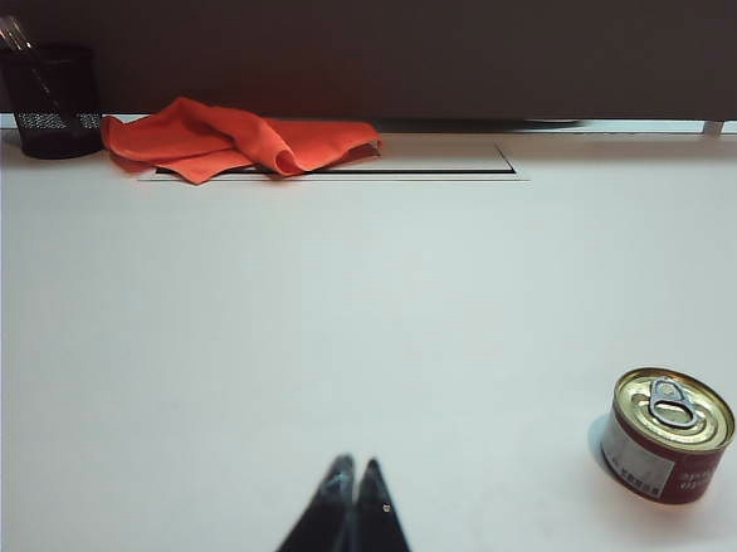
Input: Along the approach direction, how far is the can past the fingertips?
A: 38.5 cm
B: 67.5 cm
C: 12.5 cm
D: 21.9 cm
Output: C
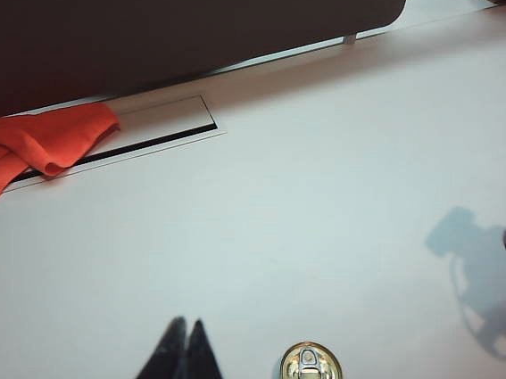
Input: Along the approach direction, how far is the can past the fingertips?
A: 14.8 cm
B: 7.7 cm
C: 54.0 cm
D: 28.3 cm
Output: A
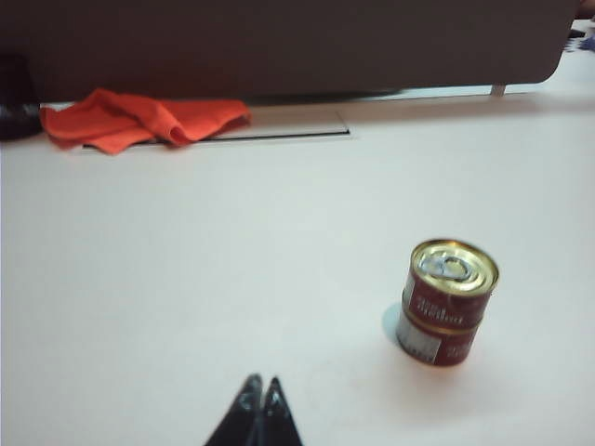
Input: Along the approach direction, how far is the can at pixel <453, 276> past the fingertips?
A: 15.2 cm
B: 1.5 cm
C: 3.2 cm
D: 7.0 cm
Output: A
